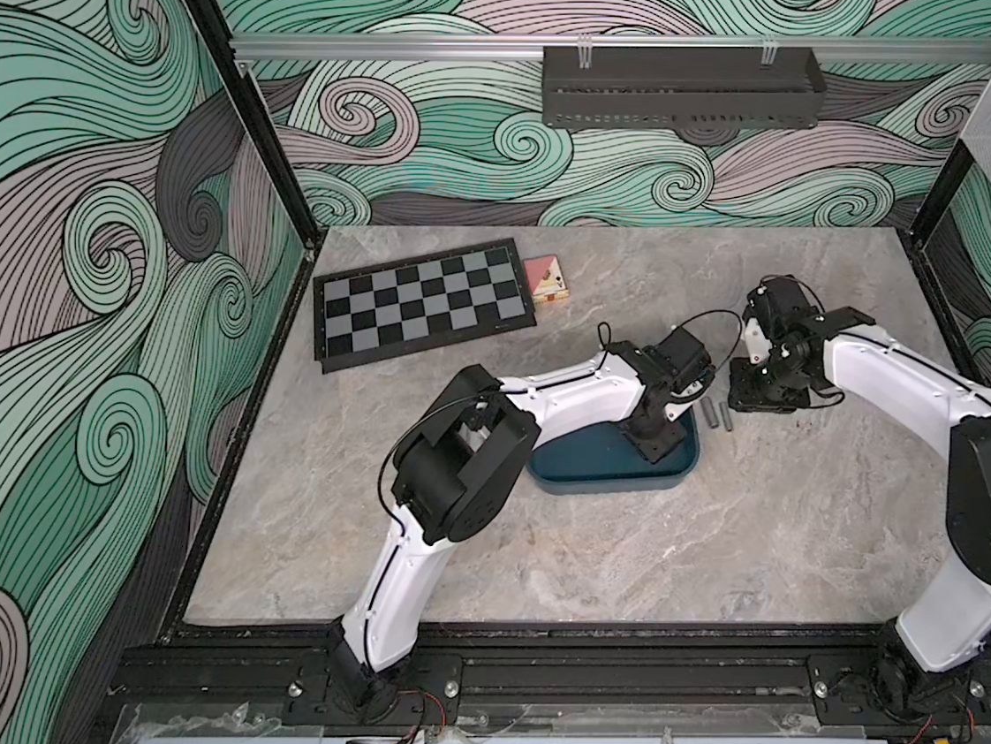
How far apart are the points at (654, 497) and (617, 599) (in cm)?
14.5
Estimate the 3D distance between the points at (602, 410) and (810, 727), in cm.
44.6
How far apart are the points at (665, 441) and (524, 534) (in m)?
0.230
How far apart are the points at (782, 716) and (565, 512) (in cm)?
34.6
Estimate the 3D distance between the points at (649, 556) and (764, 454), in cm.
22.9
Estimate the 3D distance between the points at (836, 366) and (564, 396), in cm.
27.7
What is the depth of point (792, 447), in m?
0.955
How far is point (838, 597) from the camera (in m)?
0.822
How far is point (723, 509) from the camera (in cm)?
89.3
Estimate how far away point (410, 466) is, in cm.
55.7
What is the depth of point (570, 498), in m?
0.900
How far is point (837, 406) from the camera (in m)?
0.753
